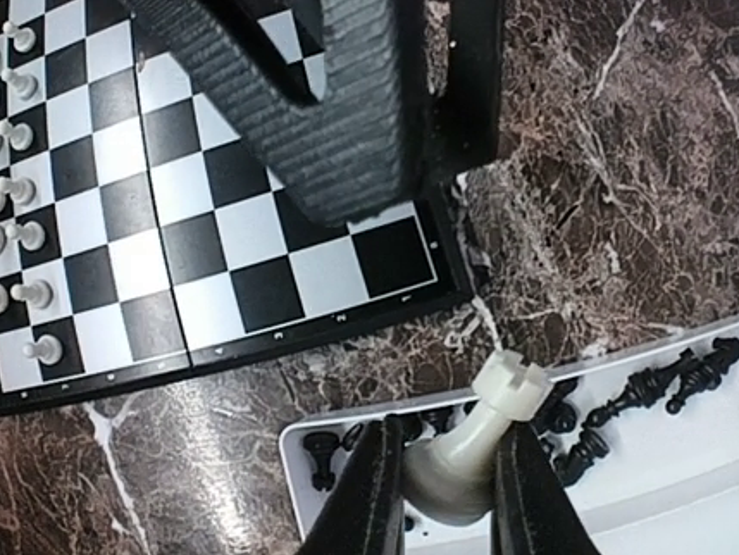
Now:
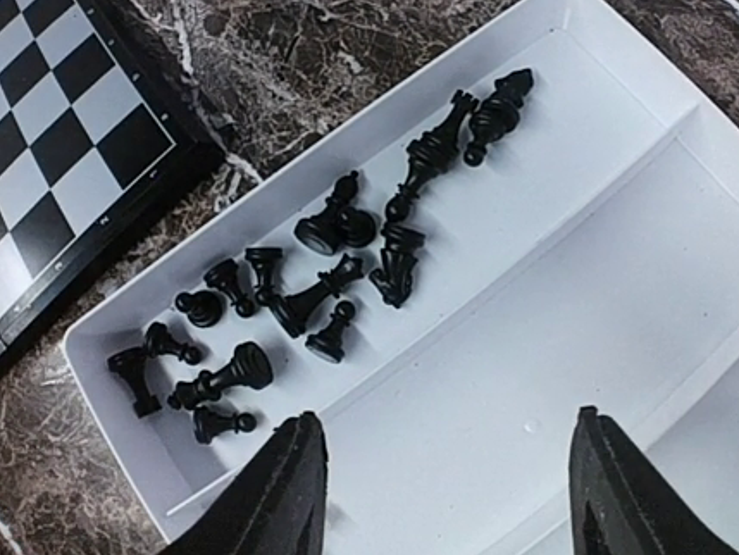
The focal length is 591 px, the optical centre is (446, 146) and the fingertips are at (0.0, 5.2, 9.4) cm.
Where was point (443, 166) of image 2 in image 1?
[648, 404]
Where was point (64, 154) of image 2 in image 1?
[313, 226]
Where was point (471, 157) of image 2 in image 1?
[671, 407]
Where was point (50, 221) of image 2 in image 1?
[280, 286]
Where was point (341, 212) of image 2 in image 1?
[556, 402]
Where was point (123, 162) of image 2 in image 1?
[376, 269]
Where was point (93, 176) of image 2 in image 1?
[340, 265]
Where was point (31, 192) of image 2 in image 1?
[265, 244]
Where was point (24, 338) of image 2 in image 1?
[211, 367]
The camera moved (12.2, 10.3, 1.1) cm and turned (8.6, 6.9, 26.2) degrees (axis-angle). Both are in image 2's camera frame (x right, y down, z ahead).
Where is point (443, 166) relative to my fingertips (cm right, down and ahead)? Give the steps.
Match in image 1: (648, 404)
Lens distortion: too large to triangulate
Estimated depth ≈ 23.9 cm
Right of the camera = (x − centre x) × depth ÷ focal length = (443 − 446) × 23.9 ÷ 591 = -0.1 cm
Down from the camera = (y − centre y) × depth ÷ focal length = (166 − 146) × 23.9 ÷ 591 = 0.8 cm
From the fingertips = (right, down, depth) − fingertips = (-0.1, 0.8, 23.9) − (0.0, 5.2, 9.4) = (-0.1, -4.4, 14.5) cm
Between the fingers? no
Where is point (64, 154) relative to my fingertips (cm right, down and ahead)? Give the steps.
Match in image 1: (313, 226)
Lens distortion: too large to triangulate
Estimated depth ≈ 24.5 cm
Right of the camera ≈ -18.4 cm
Down from the camera ≈ 0.4 cm
From the fingertips = (right, down, depth) − fingertips = (-18.4, 0.4, 24.5) − (0.0, 5.2, 9.4) = (-18.4, -4.8, 15.1) cm
Between the fingers? no
